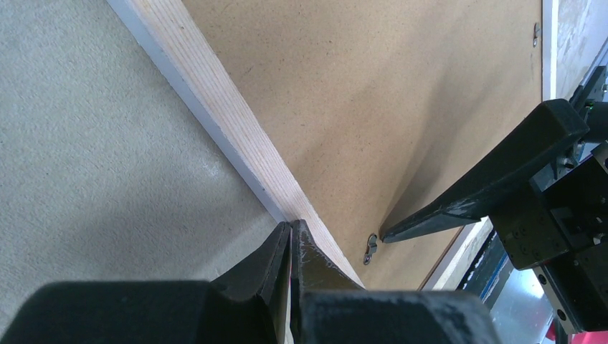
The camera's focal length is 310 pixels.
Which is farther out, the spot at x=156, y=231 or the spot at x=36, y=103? the spot at x=156, y=231
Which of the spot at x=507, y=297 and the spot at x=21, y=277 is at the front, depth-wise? the spot at x=21, y=277
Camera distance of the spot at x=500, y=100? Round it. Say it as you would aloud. twenty-eight centimetres
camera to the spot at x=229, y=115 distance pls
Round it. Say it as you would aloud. twelve centimetres
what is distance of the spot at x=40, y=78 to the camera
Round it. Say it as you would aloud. ten centimetres
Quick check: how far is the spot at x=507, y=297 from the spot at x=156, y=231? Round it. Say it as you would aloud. fifty-one centimetres
